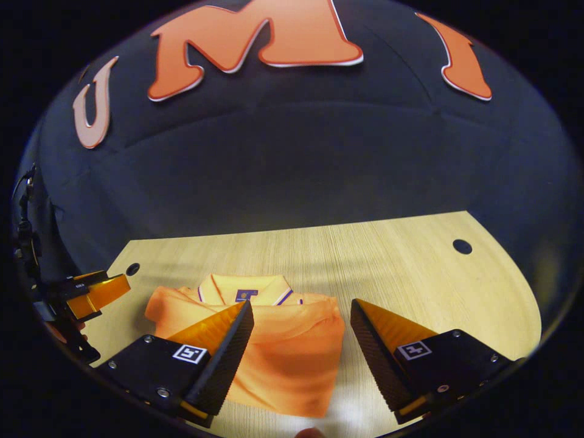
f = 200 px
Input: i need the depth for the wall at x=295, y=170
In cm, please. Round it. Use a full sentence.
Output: From where the picture was taken, the wall at x=295, y=170 is about 35 cm away.
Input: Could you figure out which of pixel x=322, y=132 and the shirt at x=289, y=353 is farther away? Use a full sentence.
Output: Comparing pixel x=322, y=132 with the shirt at x=289, y=353, the object at greater depth is pixel x=322, y=132.
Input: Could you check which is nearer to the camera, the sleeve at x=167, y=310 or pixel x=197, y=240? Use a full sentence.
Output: Looking at the sleeve at x=167, y=310 and pixel x=197, y=240, the camera sits closer to the sleeve at x=167, y=310.
